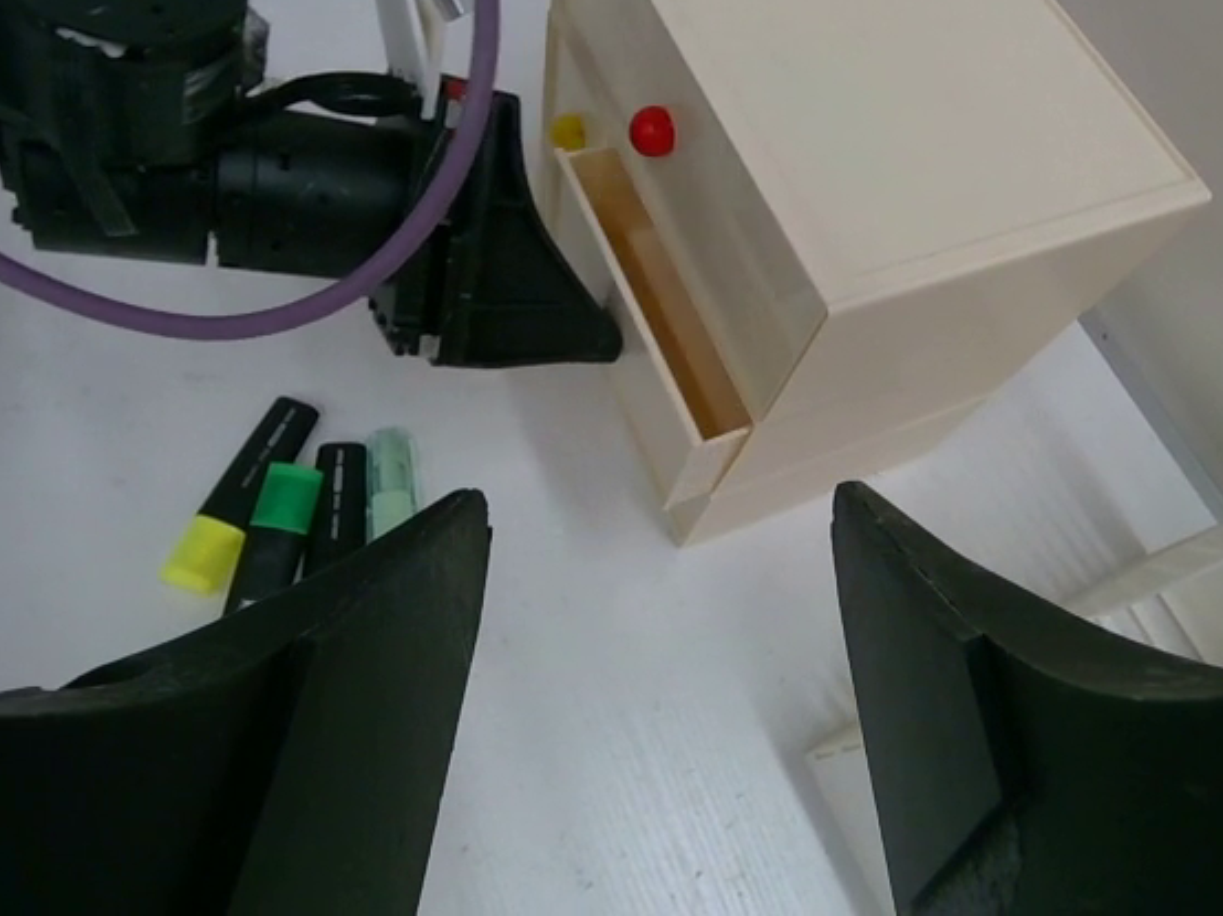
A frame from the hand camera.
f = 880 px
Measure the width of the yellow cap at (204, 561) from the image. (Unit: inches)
Looks like 1.1 in.
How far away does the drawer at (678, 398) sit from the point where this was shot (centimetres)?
About 33.7 cm.
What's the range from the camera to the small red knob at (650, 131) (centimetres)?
Looks like 32.6 cm.
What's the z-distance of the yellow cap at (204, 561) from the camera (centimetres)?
40.3 cm, roughly.
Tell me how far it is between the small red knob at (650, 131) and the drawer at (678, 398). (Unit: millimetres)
Close to 101 mm.
